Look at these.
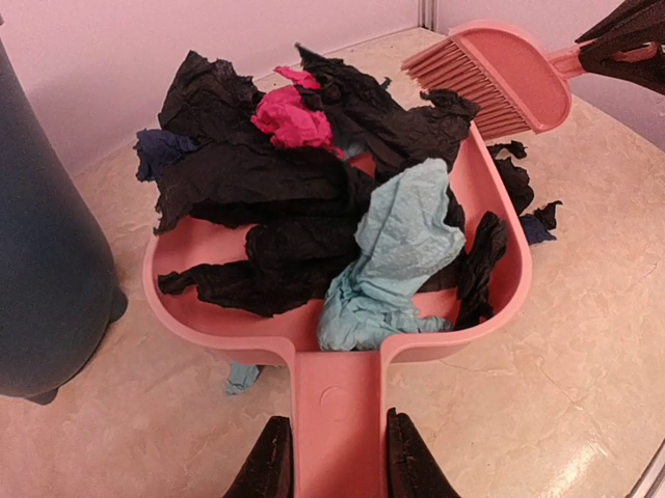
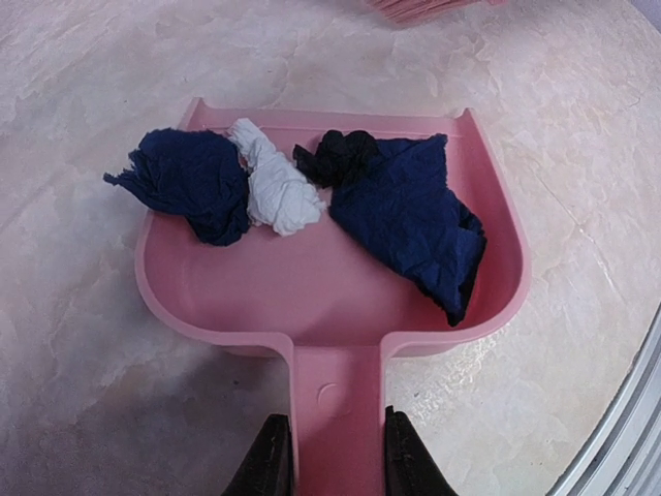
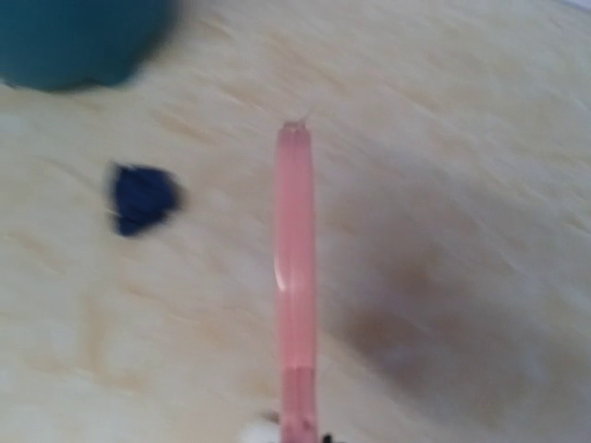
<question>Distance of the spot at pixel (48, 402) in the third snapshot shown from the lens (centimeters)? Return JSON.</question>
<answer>{"answer_cm": 26.3}</answer>
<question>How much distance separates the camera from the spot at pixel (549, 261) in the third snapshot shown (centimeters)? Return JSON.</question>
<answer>{"answer_cm": 28.9}</answer>
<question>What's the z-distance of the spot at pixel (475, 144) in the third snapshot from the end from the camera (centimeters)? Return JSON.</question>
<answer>{"answer_cm": 15.7}</answer>
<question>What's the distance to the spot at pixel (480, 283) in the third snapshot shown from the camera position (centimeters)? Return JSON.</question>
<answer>{"answer_cm": 28.5}</answer>
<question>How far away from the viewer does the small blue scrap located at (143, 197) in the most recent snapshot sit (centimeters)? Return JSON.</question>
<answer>{"answer_cm": 32.5}</answer>
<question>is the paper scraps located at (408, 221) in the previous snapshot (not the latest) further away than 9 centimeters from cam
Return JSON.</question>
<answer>{"answer": true}</answer>
